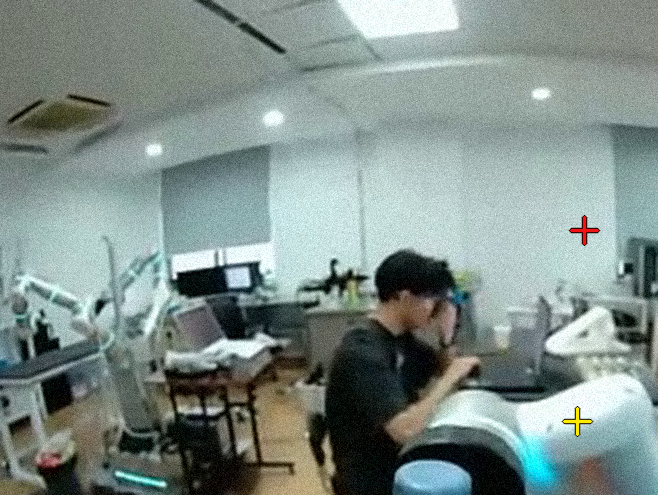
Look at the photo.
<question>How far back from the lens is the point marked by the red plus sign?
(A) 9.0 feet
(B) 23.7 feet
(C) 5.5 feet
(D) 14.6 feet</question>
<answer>(D)</answer>
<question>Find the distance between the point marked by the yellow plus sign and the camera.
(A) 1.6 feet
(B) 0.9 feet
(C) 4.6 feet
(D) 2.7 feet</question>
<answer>(B)</answer>
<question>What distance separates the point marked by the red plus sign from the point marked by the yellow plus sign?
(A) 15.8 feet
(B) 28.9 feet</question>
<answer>(A)</answer>
